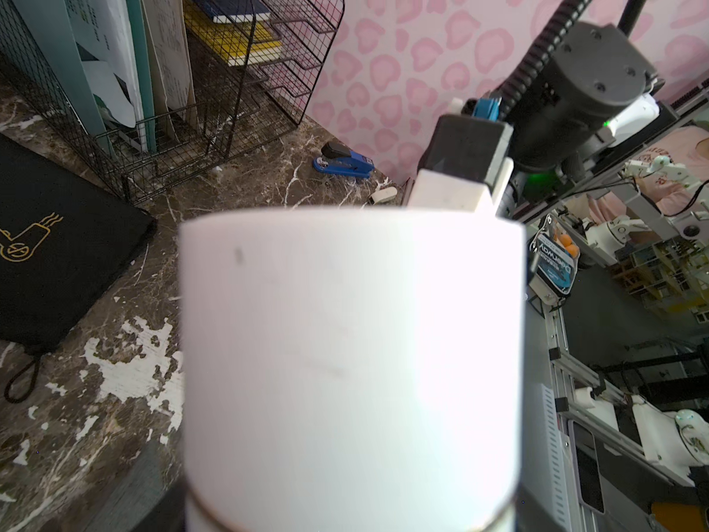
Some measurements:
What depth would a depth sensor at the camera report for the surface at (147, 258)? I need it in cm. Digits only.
41.2
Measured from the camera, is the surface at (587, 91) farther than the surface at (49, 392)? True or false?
False.
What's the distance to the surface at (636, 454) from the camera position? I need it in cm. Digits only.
74.4
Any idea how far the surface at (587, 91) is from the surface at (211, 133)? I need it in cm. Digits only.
58.3
